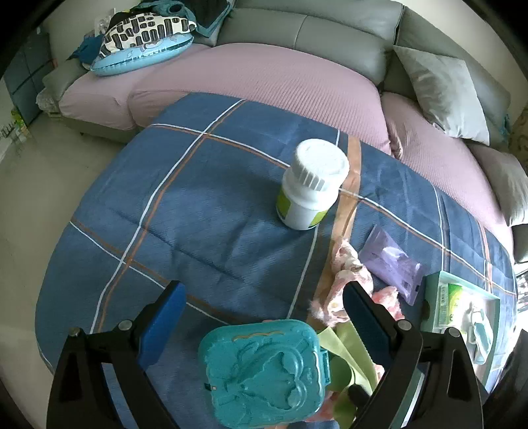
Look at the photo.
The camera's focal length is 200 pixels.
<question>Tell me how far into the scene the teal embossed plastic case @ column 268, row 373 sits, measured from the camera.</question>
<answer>Looks like 0.100 m.</answer>
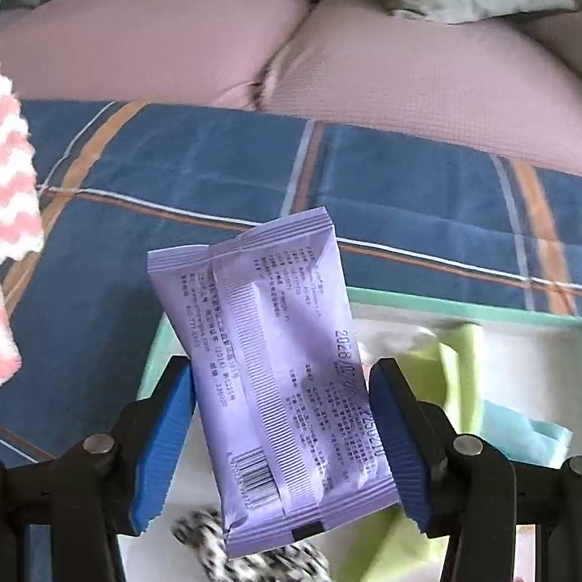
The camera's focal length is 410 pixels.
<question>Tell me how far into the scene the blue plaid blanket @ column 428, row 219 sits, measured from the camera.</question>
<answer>Looks like 0.316 m.</answer>
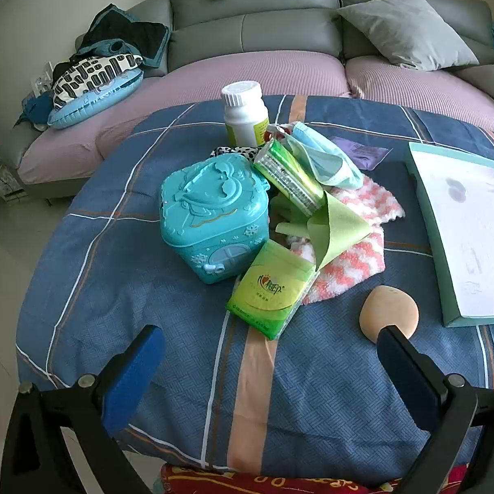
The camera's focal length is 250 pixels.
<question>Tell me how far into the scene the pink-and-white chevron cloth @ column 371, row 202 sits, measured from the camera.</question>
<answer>Looks like 0.247 m.</answer>
